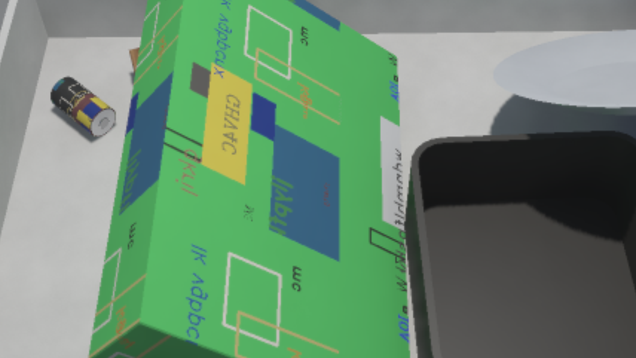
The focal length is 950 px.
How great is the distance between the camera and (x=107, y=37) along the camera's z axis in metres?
0.80

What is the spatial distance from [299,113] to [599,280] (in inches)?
9.14

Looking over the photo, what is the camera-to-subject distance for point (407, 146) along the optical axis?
725 millimetres

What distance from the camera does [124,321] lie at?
46.8cm

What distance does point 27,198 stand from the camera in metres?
0.70

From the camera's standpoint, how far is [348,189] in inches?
23.97

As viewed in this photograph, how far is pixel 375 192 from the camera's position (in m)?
0.63

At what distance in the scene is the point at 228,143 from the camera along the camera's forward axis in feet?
1.83

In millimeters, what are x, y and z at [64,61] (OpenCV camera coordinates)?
(-211, -98, 787)

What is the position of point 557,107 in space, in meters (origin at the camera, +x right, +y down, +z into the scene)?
(0.184, -0.054, 0.747)

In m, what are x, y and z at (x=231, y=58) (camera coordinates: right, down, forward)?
(-0.055, -0.075, 0.596)

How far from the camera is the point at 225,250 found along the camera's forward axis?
51.3cm

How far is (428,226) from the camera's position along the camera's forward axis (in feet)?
2.22
